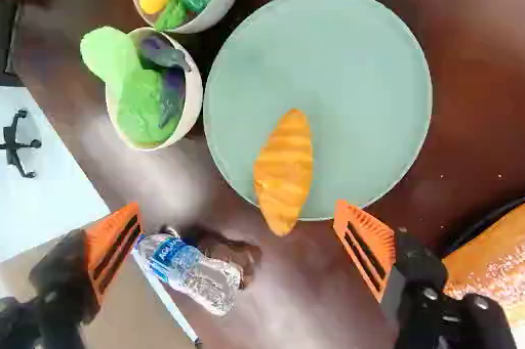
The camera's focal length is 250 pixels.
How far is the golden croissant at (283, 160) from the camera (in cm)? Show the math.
Real size ≈ 13.4 cm
Opposite edges: (283, 116), (283, 234)
Size in the image = 234 − 116 = 118 px
Depth = focal length × real size / size in the image = 250 × 13.4 / 118 = 28.4 cm
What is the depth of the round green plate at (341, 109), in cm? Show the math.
Real size ≈ 25.1 cm
Opposite edges: (211, 69), (424, 136)
Size in the image = √((424 − 211)² + (136 − 69)²) = 223 px
Depth = focal length × real size / size in the image = 250 × 25.1 / 223 = 28.1 cm
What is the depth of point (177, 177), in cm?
40.4
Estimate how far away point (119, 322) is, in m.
0.583
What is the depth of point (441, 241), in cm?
23.8
